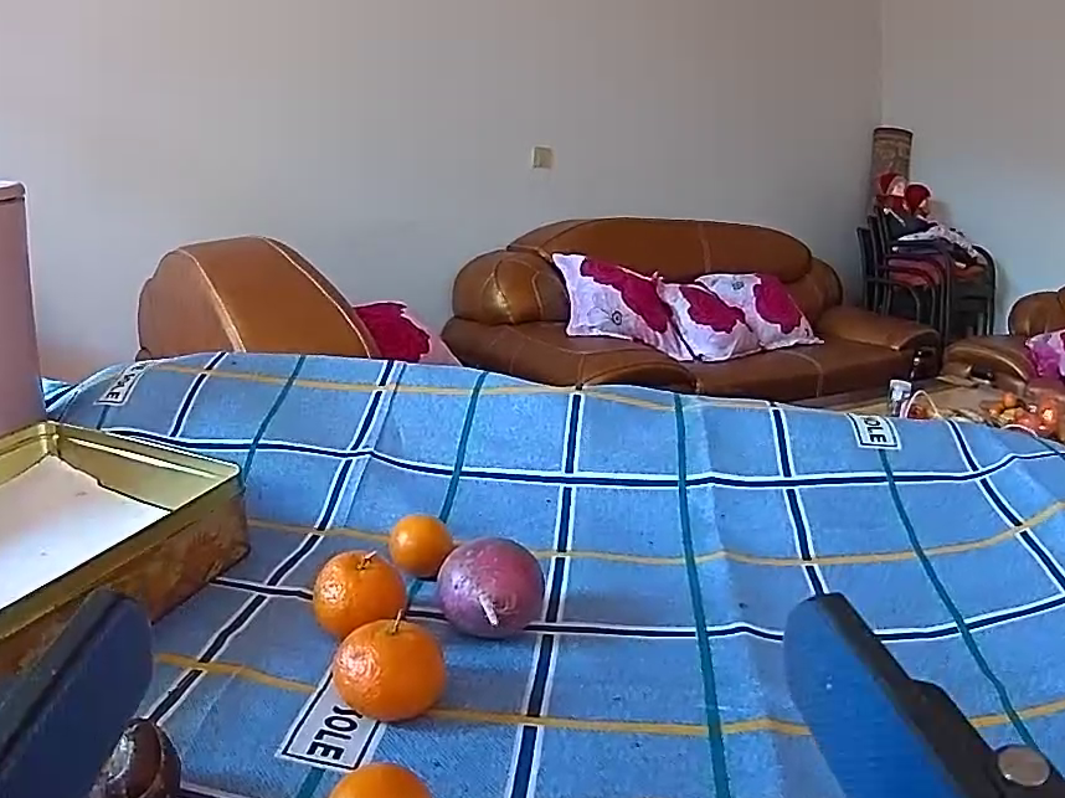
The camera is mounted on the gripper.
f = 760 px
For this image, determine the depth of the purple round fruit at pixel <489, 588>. That's 34.4 cm.
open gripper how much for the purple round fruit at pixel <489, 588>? Somewhere near 5.3 cm.
